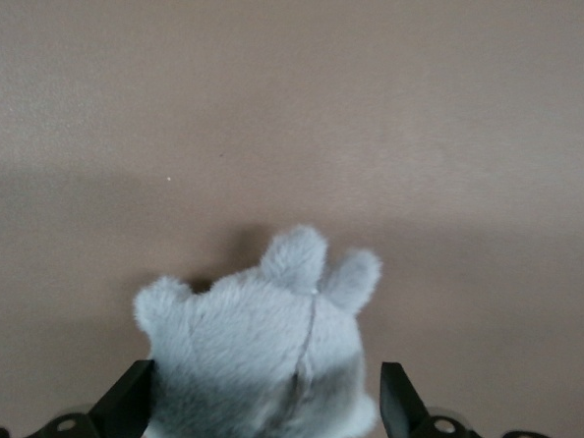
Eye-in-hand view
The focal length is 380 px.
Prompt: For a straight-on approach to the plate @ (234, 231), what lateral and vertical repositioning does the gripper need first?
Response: Not in this picture.

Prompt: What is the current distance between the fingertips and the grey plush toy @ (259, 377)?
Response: 3.7 cm.

